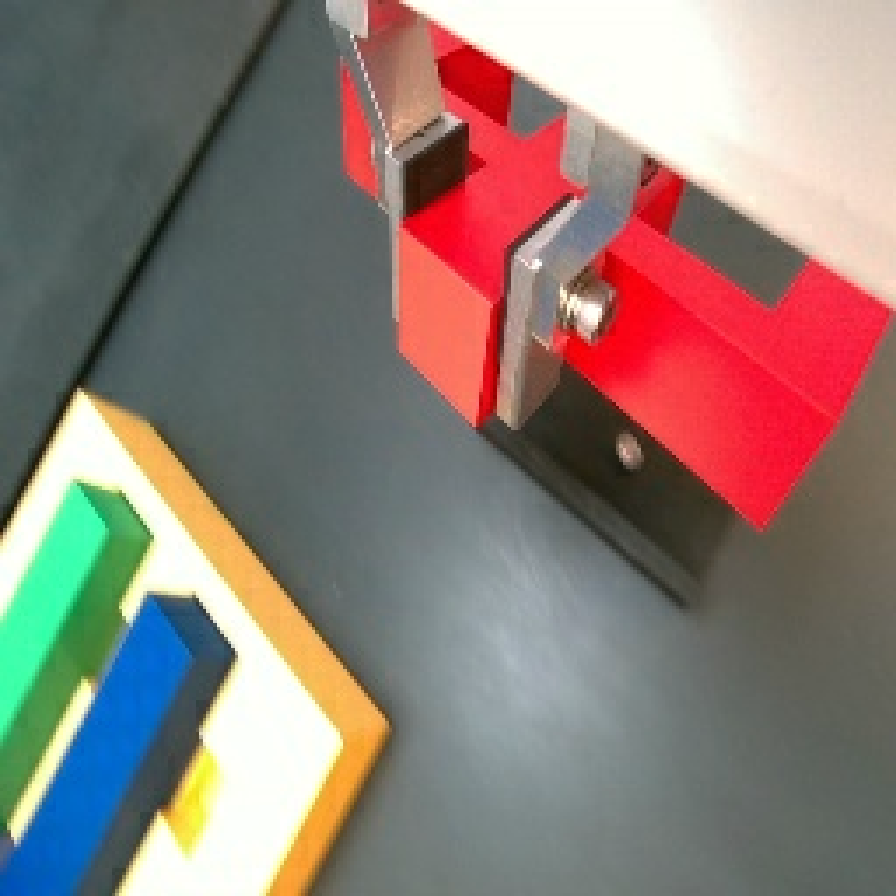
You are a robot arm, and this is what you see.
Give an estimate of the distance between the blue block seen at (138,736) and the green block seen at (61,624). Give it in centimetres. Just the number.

6.7

